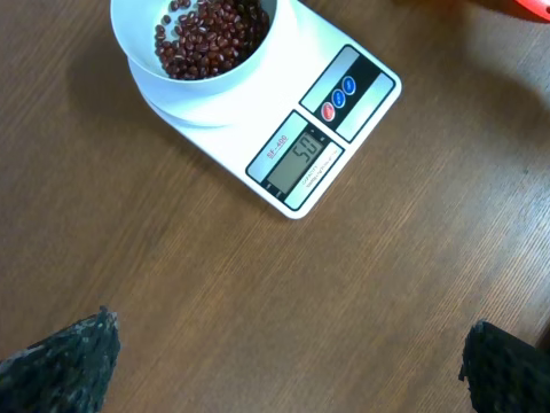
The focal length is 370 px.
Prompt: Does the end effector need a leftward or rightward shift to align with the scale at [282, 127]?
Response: My answer: left.

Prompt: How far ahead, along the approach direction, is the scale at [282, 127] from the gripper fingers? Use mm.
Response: Something like 239 millimeters.

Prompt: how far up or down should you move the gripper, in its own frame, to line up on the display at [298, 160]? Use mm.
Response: The gripper should go 30 millimeters down.

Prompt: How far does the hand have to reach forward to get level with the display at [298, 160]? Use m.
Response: 0.227 meters forward.

